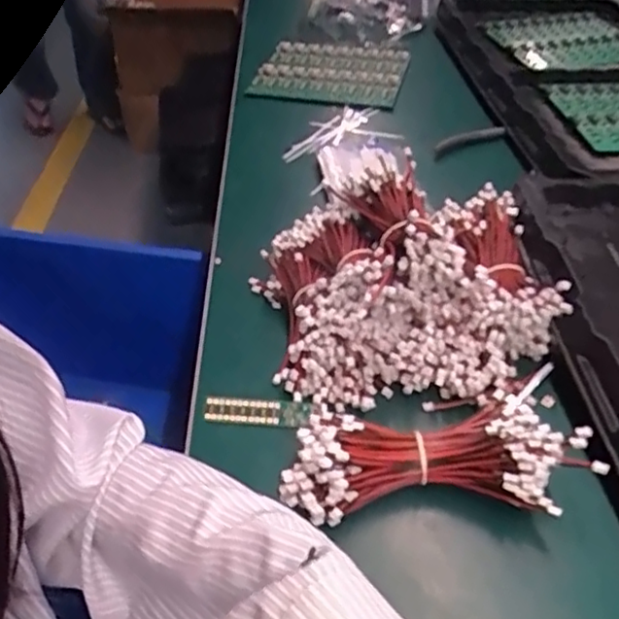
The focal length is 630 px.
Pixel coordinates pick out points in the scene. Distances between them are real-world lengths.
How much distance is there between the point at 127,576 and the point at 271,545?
118 millimetres

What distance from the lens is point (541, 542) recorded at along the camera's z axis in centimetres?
39.8

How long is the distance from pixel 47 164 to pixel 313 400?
5.828 ft

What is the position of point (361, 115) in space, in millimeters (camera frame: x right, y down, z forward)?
(65, -242, 784)

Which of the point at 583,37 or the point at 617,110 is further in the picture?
the point at 583,37

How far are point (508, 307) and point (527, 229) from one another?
0.10 m

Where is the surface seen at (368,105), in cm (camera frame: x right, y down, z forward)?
(7.4, -25.5, 78.7)

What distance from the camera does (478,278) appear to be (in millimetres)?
440

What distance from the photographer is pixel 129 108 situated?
1.82m

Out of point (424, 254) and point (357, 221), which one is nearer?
point (424, 254)

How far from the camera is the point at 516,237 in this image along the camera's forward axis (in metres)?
0.54

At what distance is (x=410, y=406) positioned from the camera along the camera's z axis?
0.47 meters

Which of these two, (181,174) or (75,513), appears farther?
(181,174)

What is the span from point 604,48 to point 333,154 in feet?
1.50

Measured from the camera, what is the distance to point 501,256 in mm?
534

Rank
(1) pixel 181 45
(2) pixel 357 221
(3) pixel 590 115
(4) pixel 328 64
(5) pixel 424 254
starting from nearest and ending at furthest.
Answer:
1. (5) pixel 424 254
2. (2) pixel 357 221
3. (3) pixel 590 115
4. (4) pixel 328 64
5. (1) pixel 181 45

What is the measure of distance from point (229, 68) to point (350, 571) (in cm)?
137.4

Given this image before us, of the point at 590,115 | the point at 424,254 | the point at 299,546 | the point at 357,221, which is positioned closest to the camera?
the point at 299,546

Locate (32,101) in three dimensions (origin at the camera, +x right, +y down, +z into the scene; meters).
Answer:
(-0.843, -0.633, 1.921)

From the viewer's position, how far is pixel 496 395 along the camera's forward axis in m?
0.44

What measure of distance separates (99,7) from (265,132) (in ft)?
4.23

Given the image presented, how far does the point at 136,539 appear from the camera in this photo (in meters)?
0.35

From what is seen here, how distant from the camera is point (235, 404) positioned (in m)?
0.46
